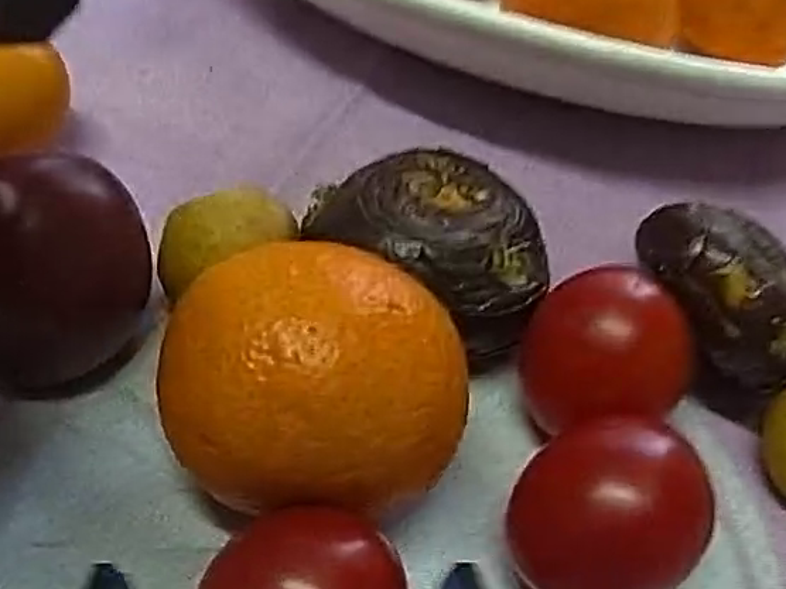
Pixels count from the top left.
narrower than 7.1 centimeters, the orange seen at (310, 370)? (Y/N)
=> Y
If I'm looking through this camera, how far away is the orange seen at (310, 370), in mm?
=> 113
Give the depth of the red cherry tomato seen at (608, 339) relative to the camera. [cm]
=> 13.3
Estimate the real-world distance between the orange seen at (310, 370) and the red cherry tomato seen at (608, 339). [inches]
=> 2.1
